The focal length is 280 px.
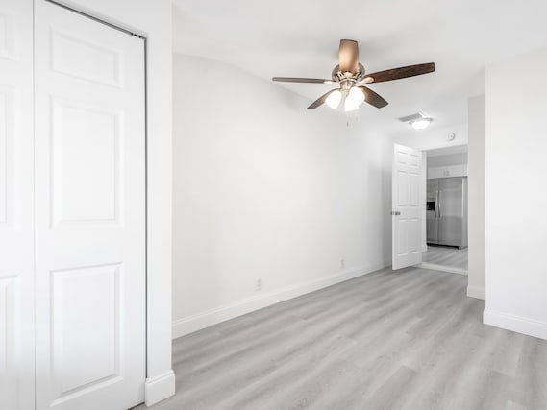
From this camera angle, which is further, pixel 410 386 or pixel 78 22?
pixel 410 386

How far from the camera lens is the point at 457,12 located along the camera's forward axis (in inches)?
79.1

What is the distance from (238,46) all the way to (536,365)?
3.44m

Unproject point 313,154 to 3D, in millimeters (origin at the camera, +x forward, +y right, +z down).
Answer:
(3801, 551, -701)

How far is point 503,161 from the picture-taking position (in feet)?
8.79

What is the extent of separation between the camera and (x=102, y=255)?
4.81 feet

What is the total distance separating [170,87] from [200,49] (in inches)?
40.1

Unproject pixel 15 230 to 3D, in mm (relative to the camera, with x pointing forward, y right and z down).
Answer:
(1233, -1173, 118)

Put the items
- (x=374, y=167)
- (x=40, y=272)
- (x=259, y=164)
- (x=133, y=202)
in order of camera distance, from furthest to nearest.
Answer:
(x=374, y=167)
(x=259, y=164)
(x=133, y=202)
(x=40, y=272)

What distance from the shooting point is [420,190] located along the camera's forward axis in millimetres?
5409

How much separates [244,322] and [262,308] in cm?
38

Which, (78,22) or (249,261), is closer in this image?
(78,22)

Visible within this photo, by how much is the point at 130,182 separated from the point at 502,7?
108 inches

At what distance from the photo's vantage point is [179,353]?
215cm

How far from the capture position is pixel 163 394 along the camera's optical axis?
1.63 m

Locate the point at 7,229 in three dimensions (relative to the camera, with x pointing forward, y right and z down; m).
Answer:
(1.22, -1.20, 0.11)

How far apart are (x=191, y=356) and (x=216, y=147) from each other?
1842 millimetres

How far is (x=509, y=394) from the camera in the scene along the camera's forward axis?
5.62 ft

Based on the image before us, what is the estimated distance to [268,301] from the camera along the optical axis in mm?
3165

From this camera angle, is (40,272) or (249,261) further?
(249,261)

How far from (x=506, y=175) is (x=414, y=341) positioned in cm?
179

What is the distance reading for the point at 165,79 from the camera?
1675 millimetres

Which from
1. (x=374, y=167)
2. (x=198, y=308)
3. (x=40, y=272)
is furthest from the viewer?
(x=374, y=167)
